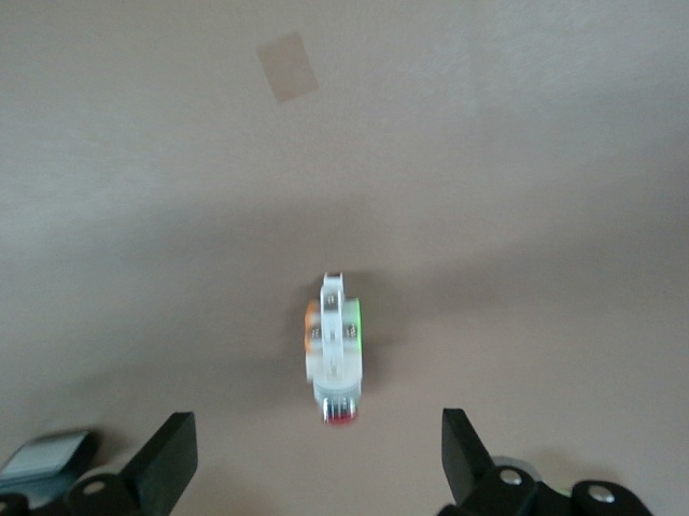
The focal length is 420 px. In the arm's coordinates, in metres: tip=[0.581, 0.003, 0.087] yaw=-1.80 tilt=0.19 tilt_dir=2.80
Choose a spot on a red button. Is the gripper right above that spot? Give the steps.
Red button: pixel (340, 418)
Where the gripper would land: (330, 349)
Gap right in the picture ≈ 0.004 m
Gap up in the picture ≈ -0.044 m
Picture right, in the arm's axes = (cos(yaw), sin(yaw)) = (cos(-1.80), sin(-1.80)) = (-0.227, -0.974)
Picture up, in the arm's axes = (-sin(yaw), cos(yaw)) = (0.974, -0.227)
Move = gap right × picture right + gap up × picture up = 0.004 × (-0.227, -0.974) + (-0.044) × (0.974, -0.227) = (-0.044, 0.006) m
Target = tip + move = (0.581, 0.003) + (-0.044, 0.006) = (0.537, 0.009) m
Length of the move = √((-0.044)² + 0.006²) = 0.044 m
Lined up (within 0.02 m)? 0.044 ≥ 0.02, so no
